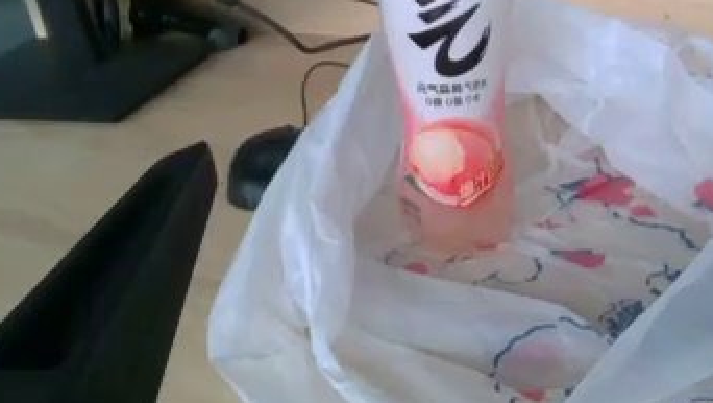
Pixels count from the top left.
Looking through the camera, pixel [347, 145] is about 0.38 m away.
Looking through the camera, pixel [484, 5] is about 0.32 m away.
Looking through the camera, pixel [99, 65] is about 0.72 m away.
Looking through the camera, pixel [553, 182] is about 0.45 m away.
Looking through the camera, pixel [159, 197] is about 0.10 m away.
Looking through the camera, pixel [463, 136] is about 0.35 m away.
